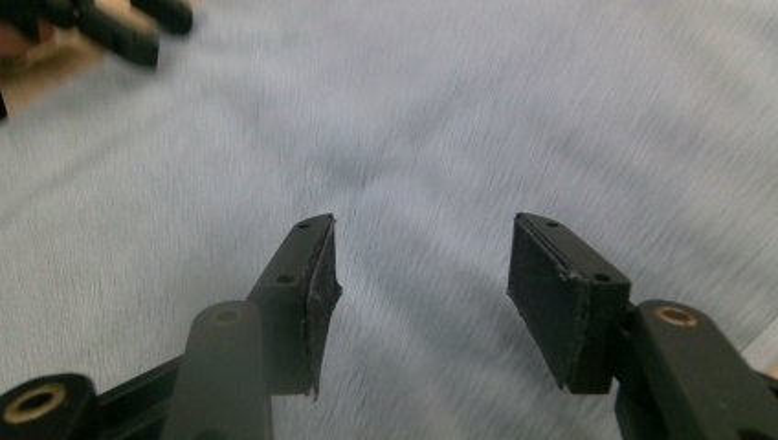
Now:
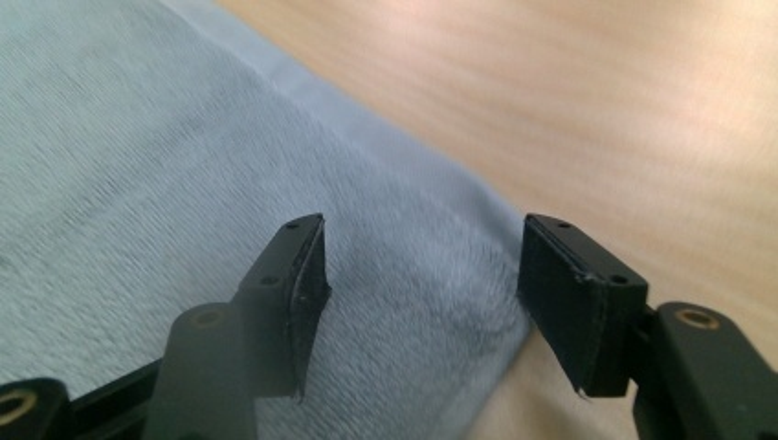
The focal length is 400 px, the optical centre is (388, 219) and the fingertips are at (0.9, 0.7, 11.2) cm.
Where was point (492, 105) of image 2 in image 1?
out of view
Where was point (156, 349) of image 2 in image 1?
[644, 110]
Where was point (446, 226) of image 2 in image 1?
out of view
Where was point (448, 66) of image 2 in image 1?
out of view
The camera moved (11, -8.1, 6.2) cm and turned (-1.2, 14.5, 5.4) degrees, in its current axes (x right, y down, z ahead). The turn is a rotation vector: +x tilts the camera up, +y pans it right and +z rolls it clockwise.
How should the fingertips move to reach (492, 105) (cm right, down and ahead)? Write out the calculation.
In image 1: out of view, so can't triangulate
Depth ~ 14.7 cm
Right of the camera = (x - centre x) * depth / focal length = (492 - 388) * 14.7 / 400 = 3.8 cm
Down from the camera = (y - centre y) * depth / focal length = (105 - 219) * 14.7 / 400 = -4.2 cm
Offset = (right, down, depth) - fingertips = (3.8, -4.2, 14.7) - (0.9, 0.7, 11.2) = (2.9, -4.9, 3.5) cm
Would the fingertips close on that exact spot? no
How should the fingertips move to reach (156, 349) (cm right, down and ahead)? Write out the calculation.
In image 1: (644, 110)
Lens distortion: small
Corrected for the turn = (644, 110) rotated by (1.2, -14.5, -5.4) degrees = (510, 97)
Parallax in x = 510 - 156 = 354 px
Pixels from centre = 510 - 388 = 122 px
Depth = (focal length * move right - pixels from centre * move ahead) / parallax = (400 * 11 - 122 * 6.2) / 354 = (4400 - 756.4) / 354 = 3643.6 / 354 = 10.3 cm
Right of the camera = (x - centre x) * depth / focal length = (156 - 388) * 10.3 / 400 = -6.0 cm
Down from the camera = (y - centre y) * depth / focal length = (349 - 219) * 10.3 / 400 = 3.3 cm
Offset = (right, down, depth) - fingertips = (-6.0, 3.3, 10.3) - (0.9, 0.7, 11.2) = (-6.9, 2.6, -0.9) cm
Would the fingertips close on that exact spot? no
